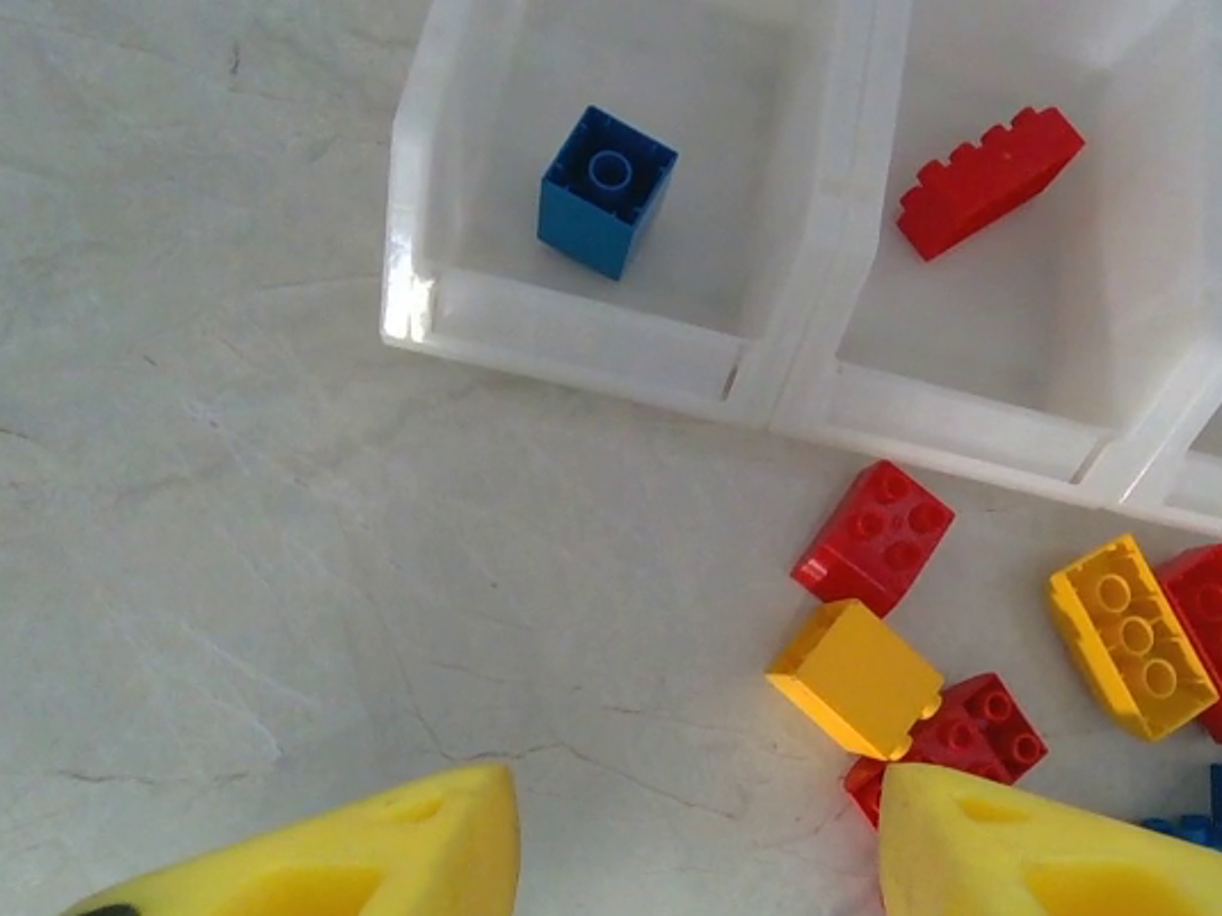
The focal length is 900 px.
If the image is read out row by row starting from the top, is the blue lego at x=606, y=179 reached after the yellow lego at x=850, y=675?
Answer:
no
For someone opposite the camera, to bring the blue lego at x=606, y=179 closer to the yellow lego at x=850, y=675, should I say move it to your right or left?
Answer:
left
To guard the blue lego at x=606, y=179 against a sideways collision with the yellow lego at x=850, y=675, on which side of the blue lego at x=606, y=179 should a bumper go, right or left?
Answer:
right
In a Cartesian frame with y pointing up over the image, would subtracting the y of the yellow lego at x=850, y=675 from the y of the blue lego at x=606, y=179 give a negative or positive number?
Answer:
positive
